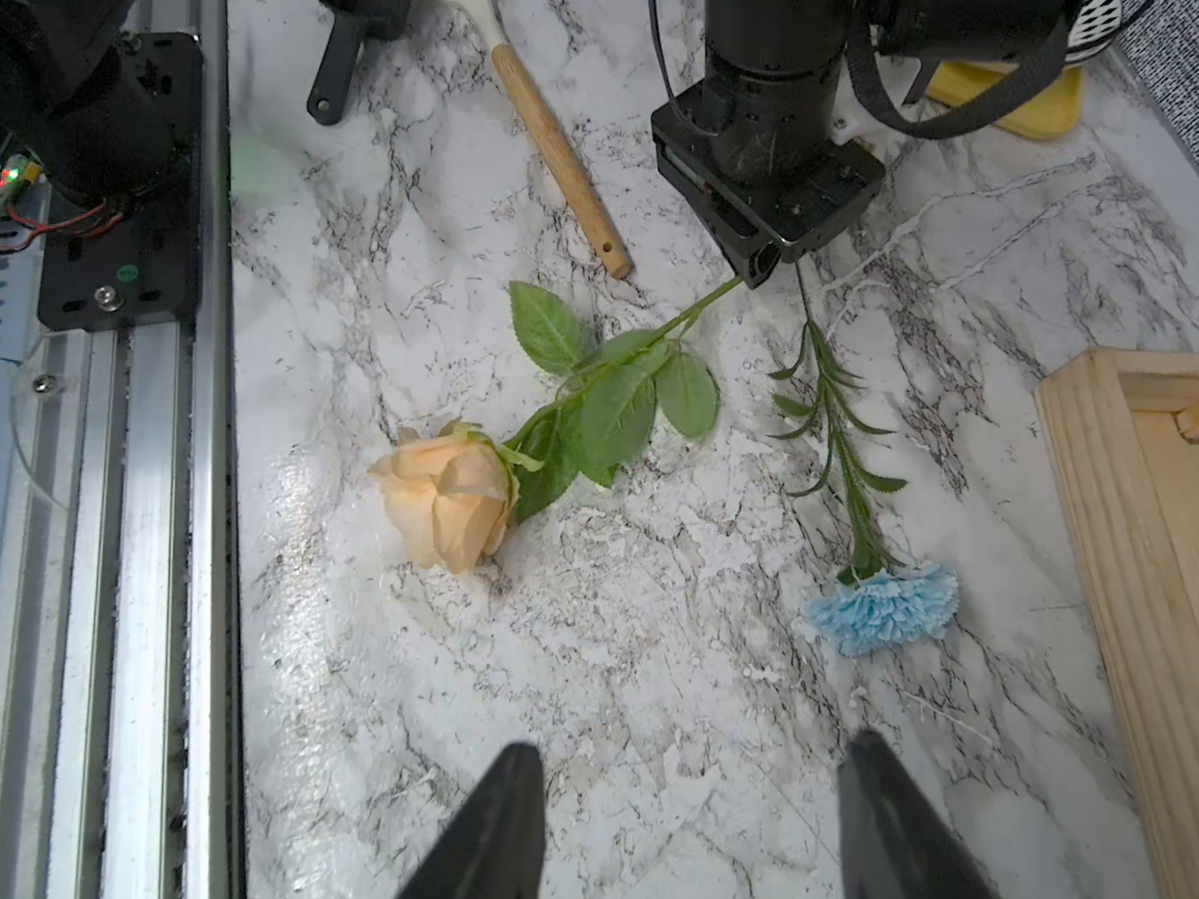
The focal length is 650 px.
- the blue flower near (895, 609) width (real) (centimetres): 3.6
